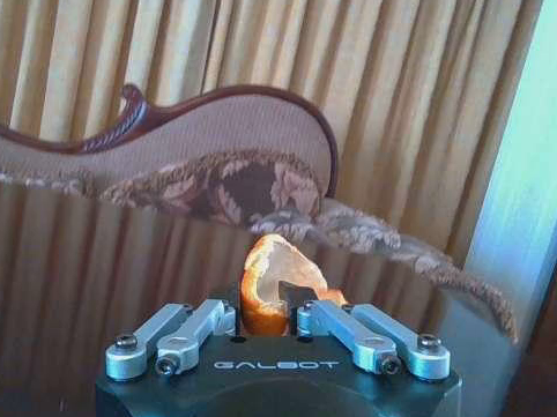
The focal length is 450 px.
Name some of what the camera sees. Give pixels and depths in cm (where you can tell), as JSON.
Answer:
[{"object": "table", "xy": [47, 272], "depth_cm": 26.5}, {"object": "orange scrap", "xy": [272, 280]}]

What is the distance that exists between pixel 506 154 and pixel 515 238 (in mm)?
377

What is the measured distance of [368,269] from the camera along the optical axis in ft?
1.51

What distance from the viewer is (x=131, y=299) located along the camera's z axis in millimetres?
262

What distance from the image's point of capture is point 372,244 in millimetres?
1096

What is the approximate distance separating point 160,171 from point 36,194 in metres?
0.99

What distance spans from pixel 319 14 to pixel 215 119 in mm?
918

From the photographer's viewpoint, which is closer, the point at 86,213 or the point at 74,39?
the point at 86,213

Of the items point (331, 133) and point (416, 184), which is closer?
point (331, 133)

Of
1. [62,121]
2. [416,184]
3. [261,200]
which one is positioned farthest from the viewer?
[416,184]

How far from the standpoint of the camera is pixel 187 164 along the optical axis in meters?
1.38

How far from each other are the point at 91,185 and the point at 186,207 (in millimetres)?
358

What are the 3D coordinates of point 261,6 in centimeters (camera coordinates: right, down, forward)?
(-7.9, -95.6, 209.8)

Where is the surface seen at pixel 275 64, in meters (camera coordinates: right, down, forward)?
(-0.015, -0.690, 2.139)

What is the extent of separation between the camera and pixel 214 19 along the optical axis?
203.4 centimetres

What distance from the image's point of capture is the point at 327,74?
221.6 centimetres

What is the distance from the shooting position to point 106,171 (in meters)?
1.53

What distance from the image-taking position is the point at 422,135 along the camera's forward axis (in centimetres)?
229.1
